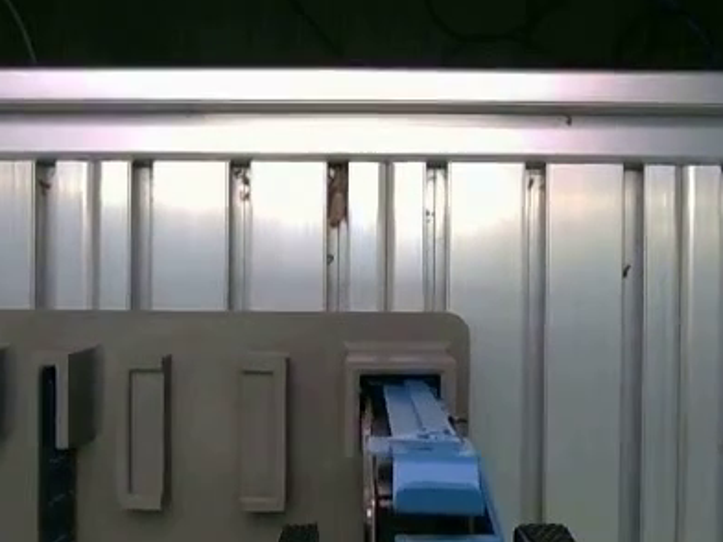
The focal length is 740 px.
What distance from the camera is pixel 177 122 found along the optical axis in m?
0.300

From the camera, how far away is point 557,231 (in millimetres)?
294

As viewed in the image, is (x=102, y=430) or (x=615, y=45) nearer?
(x=102, y=430)

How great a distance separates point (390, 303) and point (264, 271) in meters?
0.052

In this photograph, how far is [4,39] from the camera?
114.6cm

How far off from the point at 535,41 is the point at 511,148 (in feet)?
2.947

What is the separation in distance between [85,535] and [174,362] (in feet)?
0.255

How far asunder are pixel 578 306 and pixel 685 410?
6.0cm

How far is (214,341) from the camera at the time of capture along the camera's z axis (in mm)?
289

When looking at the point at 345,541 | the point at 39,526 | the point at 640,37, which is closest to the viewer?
the point at 39,526

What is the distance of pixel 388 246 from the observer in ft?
0.977

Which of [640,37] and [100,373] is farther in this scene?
[640,37]

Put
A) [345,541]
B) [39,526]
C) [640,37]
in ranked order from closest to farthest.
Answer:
[39,526] < [345,541] < [640,37]

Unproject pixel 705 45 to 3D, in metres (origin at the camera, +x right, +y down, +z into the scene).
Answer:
(0.528, -0.347, 1.109)

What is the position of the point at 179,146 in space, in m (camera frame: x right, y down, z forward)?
(-0.074, -0.051, 0.299)

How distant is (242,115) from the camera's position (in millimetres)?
299

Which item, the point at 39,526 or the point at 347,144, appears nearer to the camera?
the point at 39,526

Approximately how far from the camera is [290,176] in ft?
0.975

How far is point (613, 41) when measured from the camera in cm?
111.3

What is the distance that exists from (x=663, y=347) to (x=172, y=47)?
3.318 ft

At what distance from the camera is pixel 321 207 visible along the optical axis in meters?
0.297

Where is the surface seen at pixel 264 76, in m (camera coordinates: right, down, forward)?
(-0.039, -0.079, 0.297)

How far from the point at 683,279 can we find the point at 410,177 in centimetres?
11.8
